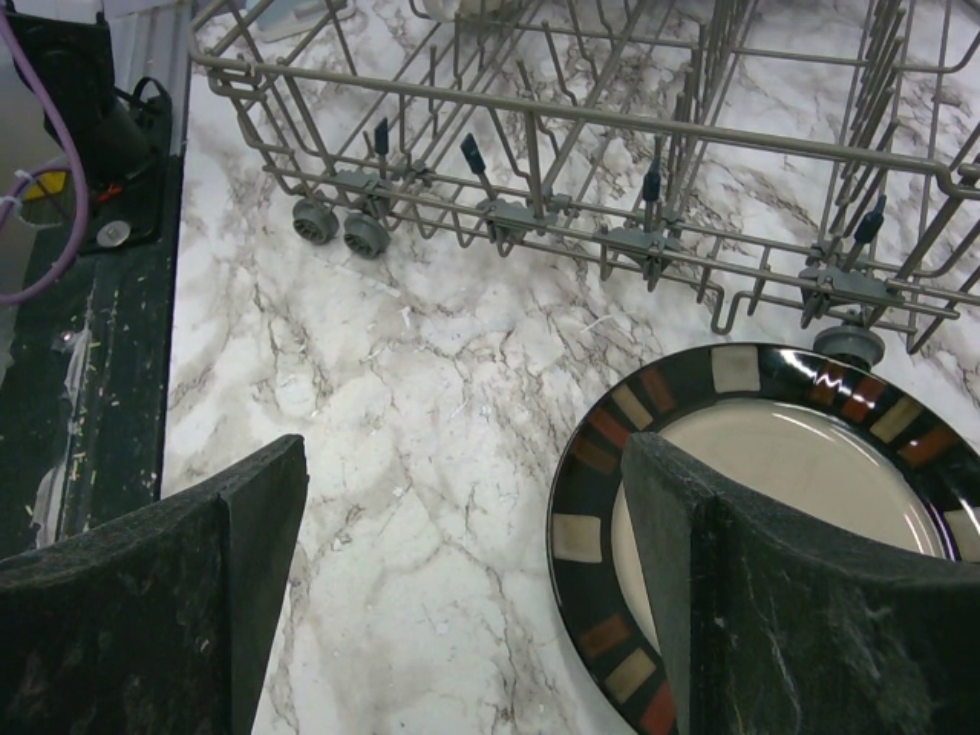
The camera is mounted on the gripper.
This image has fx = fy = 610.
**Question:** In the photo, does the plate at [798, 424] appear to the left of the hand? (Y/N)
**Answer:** N

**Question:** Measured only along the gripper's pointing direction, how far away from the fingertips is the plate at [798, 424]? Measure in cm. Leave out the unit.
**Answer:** 10.4

